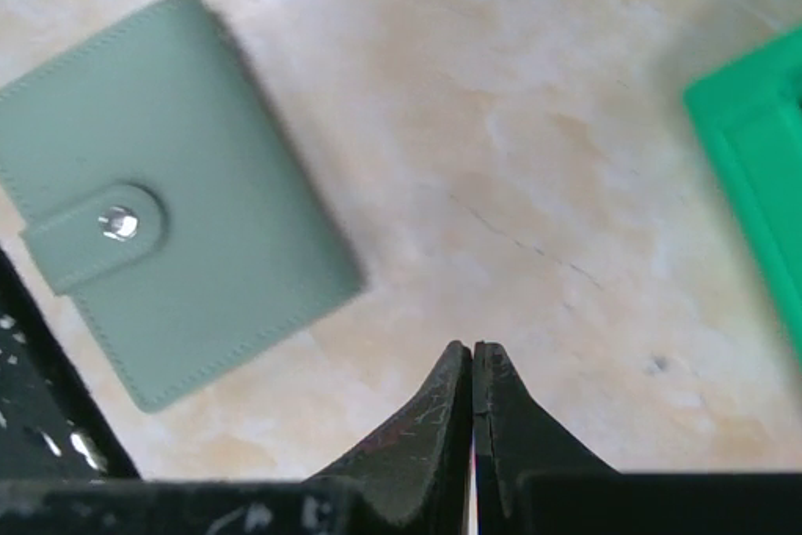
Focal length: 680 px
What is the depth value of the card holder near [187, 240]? 21.1 centimetres
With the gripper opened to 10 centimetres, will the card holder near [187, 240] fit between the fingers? yep
